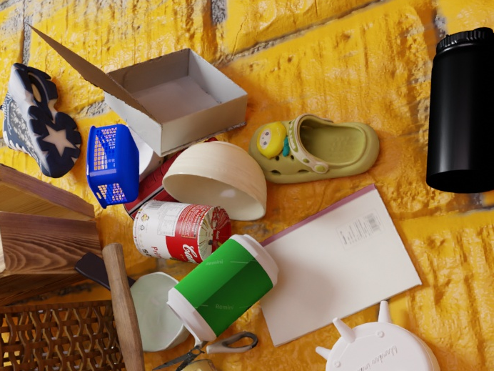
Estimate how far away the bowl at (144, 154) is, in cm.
107.7
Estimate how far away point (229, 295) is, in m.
0.83
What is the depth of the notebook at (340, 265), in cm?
87.5
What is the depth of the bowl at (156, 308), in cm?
96.3
